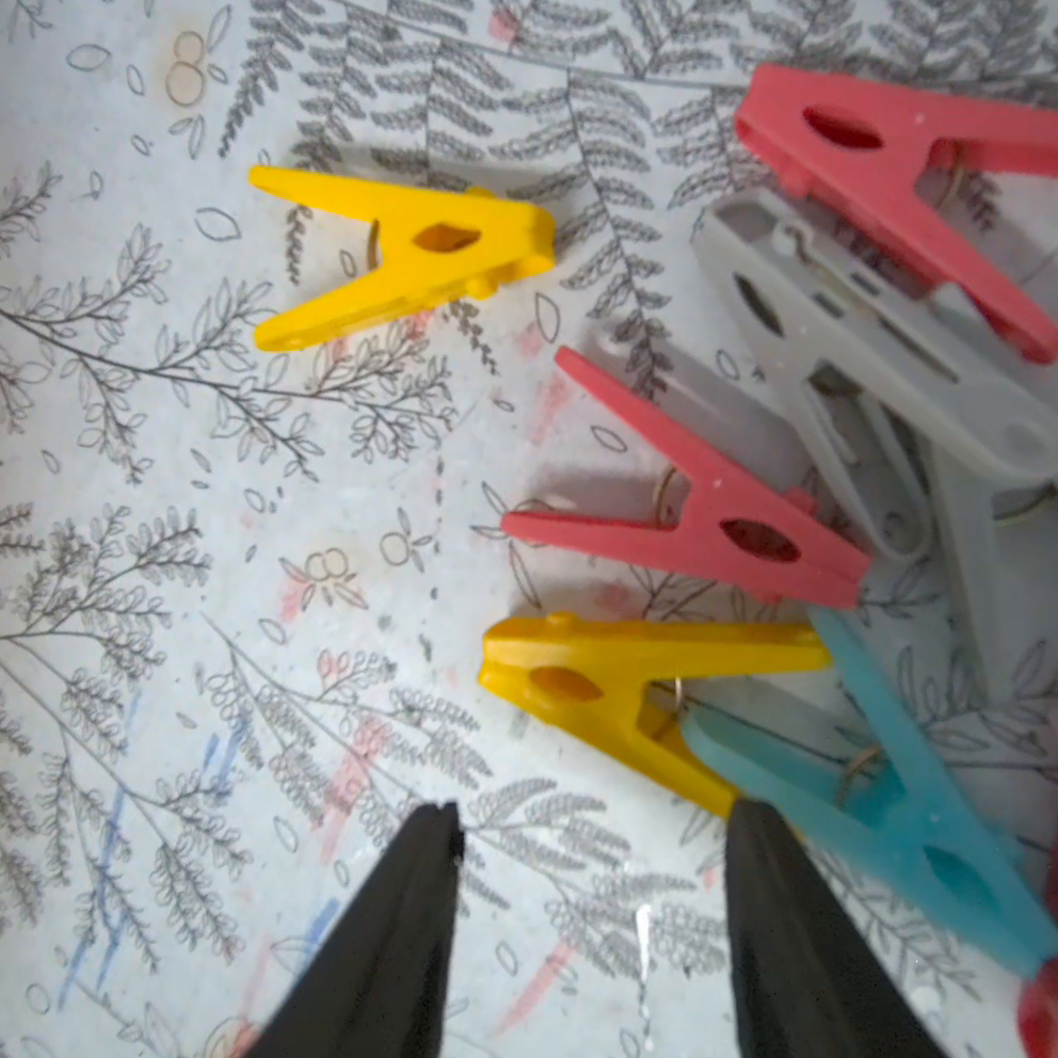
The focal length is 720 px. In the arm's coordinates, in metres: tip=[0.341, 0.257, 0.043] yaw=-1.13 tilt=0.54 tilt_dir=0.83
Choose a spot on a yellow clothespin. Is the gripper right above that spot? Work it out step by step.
Yellow clothespin: at (462, 244)
Going straight down, the gripper lands at: (619, 785)
Offset right in the picture ~ -0.027 m
Offset up in the picture ~ 0.081 m
Picture right, in the arm's axes = (cos(yaw), sin(yaw)) = (cos(-1.13), sin(-1.13)) = (0.427, -0.904)
Picture up, in the arm's axes = (-sin(yaw), cos(yaw)) = (0.904, 0.427)
Move = offset right * picture right + offset up * picture up = -0.027 * (0.427, -0.904) + 0.081 * (0.904, 0.427) = (0.062, 0.059) m
New position = tip + move = (0.341, 0.257) + (0.062, 0.059) = (0.403, 0.316) m
Length of the move = sqrt(0.062**2 + 0.059**2) = 0.086 m
Lined up (within 0.02 m)? 0.086 >= 0.02, so no
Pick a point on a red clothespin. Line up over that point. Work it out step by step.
Red clothespin: at (746, 538)
Going straight down, the gripper lands at: (619, 785)
Offset right in the picture ~ 0.019 m
Offset up in the picture ~ 0.036 m
Picture right, in the arm's axes = (cos(yaw), sin(yaw)) = (cos(-1.13), sin(-1.13)) = (0.427, -0.904)
Picture up, in the arm's axes = (-sin(yaw), cos(yaw)) = (0.904, 0.427)
Move = offset right * picture right + offset up * picture up = 0.019 * (0.427, -0.904) + 0.036 * (0.904, 0.427) = (0.041, -0.002) m
New position = tip + move = (0.341, 0.257) + (0.041, -0.002) = (0.382, 0.255) m
Length of the move = sqrt(0.041**2 + (-0.002)**2) = 0.041 m
Lined up before moving (within 0.02 m)? 0.041 >= 0.02, so no
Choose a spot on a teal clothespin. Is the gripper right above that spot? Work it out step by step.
Teal clothespin: at (910, 831)
Going straight down, the gripper lands at: (619, 785)
Offset right in the picture ~ 0.043 m
Offset up in the picture ~ -0.001 m
Picture right, in the arm's axes = (cos(yaw), sin(yaw)) = (cos(-1.13), sin(-1.13)) = (0.427, -0.904)
Picture up, in the arm's axes = (-sin(yaw), cos(yaw)) = (0.904, 0.427)
Move = offset right * picture right + offset up * picture up = 0.043 * (0.427, -0.904) + (-0.001) * (0.904, 0.427) = (0.017, -0.039) m
New position = tip + move = (0.341, 0.257) + (0.017, -0.039) = (0.358, 0.218) m
Length of the move = sqrt(0.017**2 + (-0.039)**2) = 0.043 m
Lined up (within 0.02 m)? 0.043 >= 0.02, so no
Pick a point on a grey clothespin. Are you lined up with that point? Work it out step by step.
Grey clothespin: at (881, 383)
Going straight down, the gripper lands at: (619, 785)
Offset right in the picture ~ 0.037 m
Offset up in the picture ~ 0.057 m
Picture right, in the arm's axes = (cos(yaw), sin(yaw)) = (cos(-1.13), sin(-1.13)) = (0.427, -0.904)
Picture up, in the arm's axes = (-sin(yaw), cos(yaw)) = (0.904, 0.427)
Move = offset right * picture right + offset up * picture up = 0.037 * (0.427, -0.904) + 0.057 * (0.904, 0.427) = (0.067, -0.009) m
New position = tip + move = (0.341, 0.257) + (0.067, -0.009) = (0.408, 0.248) m
Length of the move = sqrt(0.067**2 + (-0.009)**2) = 0.068 m
Lined up (within 0.02 m)? 0.068 >= 0.02, so no
